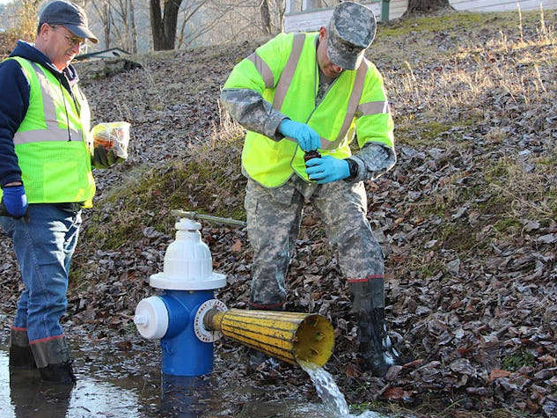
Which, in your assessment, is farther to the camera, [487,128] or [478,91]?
[478,91]

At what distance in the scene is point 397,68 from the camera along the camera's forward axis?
12.0 meters

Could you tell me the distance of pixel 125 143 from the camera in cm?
451

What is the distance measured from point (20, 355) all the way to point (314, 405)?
6.59 ft

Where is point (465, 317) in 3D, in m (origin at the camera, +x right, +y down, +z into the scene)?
(1.27, 0.73, 4.46)

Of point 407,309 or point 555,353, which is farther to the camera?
point 407,309

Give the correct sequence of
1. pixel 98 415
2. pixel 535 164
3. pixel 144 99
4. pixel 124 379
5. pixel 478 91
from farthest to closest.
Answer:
pixel 144 99 → pixel 478 91 → pixel 535 164 → pixel 124 379 → pixel 98 415

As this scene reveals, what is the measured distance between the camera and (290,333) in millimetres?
3578

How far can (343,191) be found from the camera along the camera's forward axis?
4.16 meters

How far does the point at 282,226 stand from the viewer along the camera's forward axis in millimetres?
4291

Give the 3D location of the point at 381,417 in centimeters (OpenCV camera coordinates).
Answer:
(57, 115, 361)

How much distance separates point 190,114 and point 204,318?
25.9ft

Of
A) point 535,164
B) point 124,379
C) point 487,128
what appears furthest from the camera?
point 487,128

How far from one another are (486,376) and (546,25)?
11.6 m

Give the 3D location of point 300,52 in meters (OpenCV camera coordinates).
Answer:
(0.14, -0.98, 4.07)

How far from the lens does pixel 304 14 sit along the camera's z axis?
20.1 m

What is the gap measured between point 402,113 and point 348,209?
4.53 m

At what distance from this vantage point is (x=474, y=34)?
45.8ft

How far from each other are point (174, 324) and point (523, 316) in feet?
7.32

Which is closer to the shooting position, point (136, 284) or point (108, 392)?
point (108, 392)

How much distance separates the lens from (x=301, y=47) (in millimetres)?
4066

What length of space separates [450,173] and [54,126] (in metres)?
3.74

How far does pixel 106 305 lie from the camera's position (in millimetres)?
5866
